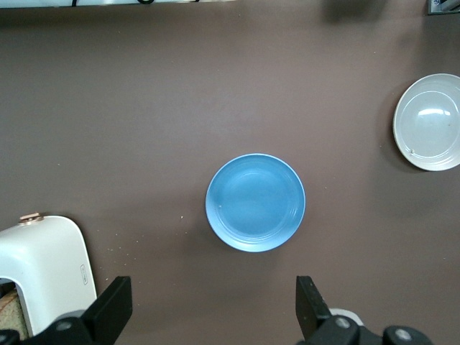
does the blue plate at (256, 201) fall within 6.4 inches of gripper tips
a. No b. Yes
a.
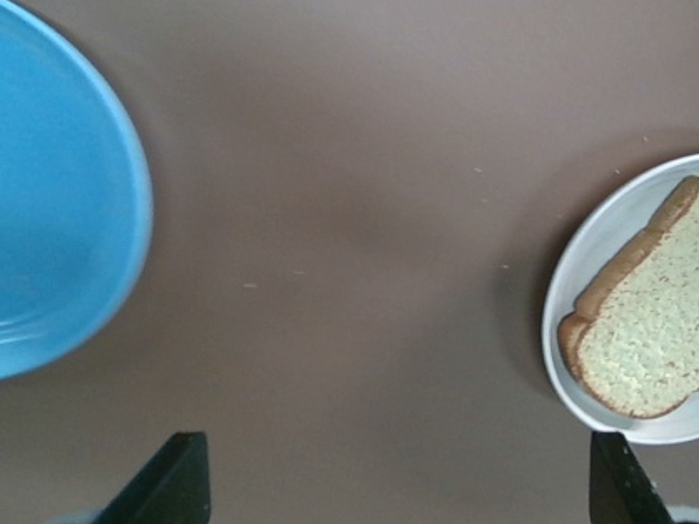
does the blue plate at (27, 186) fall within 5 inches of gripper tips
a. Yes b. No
b.
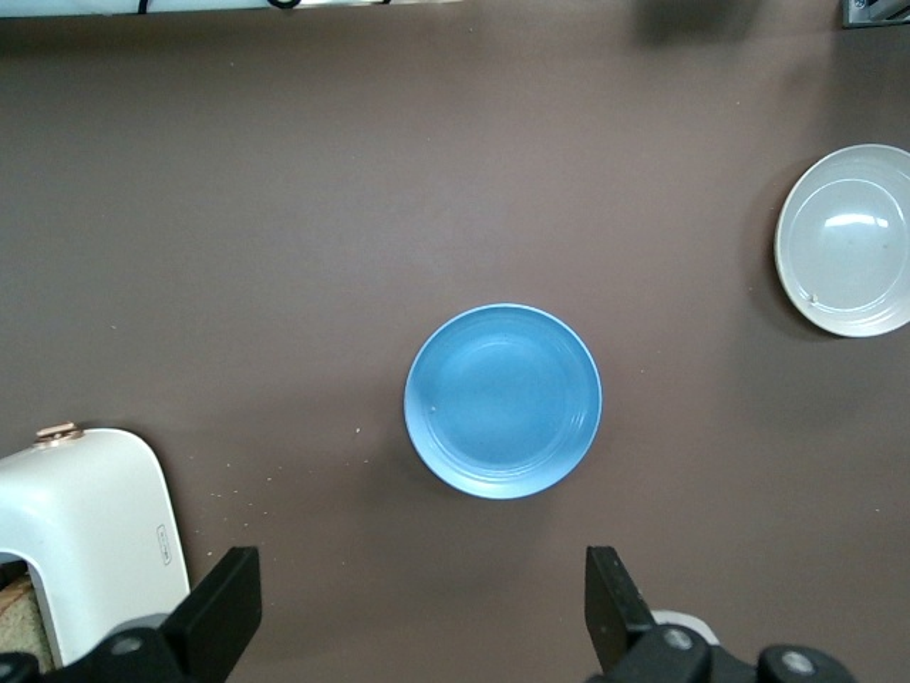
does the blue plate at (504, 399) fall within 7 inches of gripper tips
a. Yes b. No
b.
